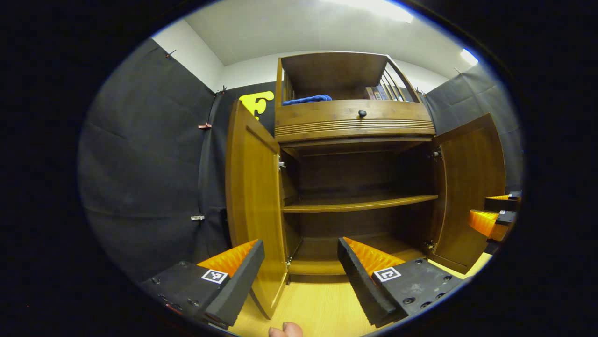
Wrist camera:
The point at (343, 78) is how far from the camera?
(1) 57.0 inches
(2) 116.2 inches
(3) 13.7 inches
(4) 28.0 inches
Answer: (4)
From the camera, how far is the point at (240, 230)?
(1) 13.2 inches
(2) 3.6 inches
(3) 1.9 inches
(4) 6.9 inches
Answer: (4)
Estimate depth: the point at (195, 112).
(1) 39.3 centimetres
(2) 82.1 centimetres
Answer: (2)
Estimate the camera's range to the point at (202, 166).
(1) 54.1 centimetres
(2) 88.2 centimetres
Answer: (2)
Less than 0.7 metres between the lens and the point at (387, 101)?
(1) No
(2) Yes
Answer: (2)
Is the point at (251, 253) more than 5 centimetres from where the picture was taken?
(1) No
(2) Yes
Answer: (2)
